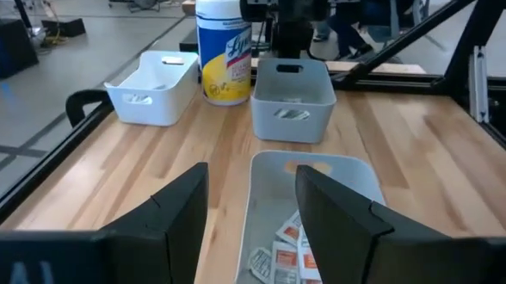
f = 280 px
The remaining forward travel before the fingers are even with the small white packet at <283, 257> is 144 millimetres.
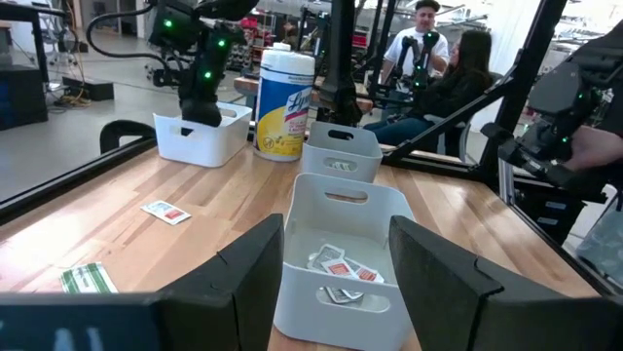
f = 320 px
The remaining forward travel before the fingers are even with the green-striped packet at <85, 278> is 153 millimetres.
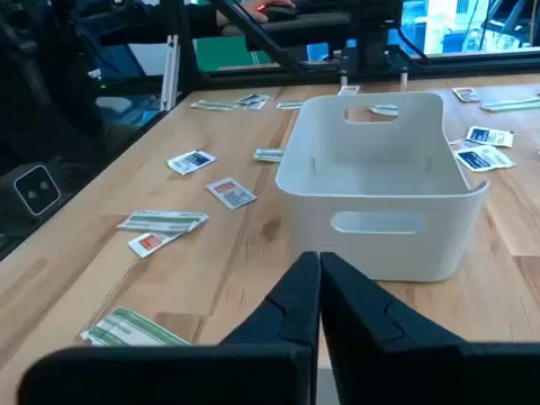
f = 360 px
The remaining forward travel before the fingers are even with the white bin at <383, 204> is 118 millimetres.
